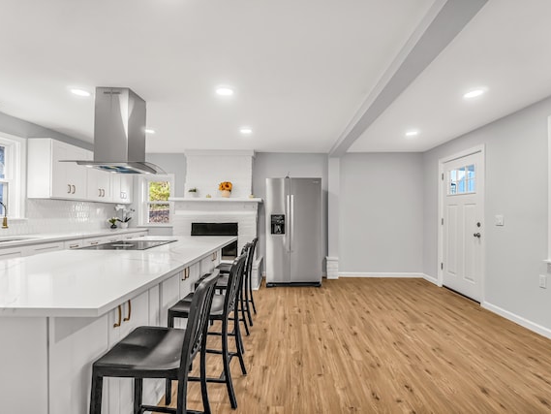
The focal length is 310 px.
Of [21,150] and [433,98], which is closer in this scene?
[433,98]

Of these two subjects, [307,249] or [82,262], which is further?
[307,249]

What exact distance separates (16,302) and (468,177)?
5037 mm

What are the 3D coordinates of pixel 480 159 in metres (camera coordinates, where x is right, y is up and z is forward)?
(2.77, 0.64, 4.08)

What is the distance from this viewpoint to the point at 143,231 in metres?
5.83

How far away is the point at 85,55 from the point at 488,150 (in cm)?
449

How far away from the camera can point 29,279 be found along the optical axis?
1.44m

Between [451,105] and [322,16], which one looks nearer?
[322,16]

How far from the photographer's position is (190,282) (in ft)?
8.62

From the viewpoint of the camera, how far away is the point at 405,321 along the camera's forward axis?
345 cm

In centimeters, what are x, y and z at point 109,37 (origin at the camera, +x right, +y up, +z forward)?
(-113, 115, 214)

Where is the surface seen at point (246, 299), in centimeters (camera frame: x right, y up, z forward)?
(-30, -97, 326)

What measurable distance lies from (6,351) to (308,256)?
14.4 ft

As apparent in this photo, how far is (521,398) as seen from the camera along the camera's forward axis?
200 cm

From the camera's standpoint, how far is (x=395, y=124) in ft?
13.2

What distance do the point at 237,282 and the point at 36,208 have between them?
11.4ft

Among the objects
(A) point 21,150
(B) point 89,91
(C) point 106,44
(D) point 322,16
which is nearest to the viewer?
(D) point 322,16

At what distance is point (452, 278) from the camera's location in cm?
476

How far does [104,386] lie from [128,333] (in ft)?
0.88

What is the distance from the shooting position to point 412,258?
5759 mm

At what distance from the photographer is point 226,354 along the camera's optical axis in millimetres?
1976

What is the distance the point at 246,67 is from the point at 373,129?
2328 millimetres

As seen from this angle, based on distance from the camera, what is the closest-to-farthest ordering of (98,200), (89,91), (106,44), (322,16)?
(322,16) → (106,44) → (89,91) → (98,200)
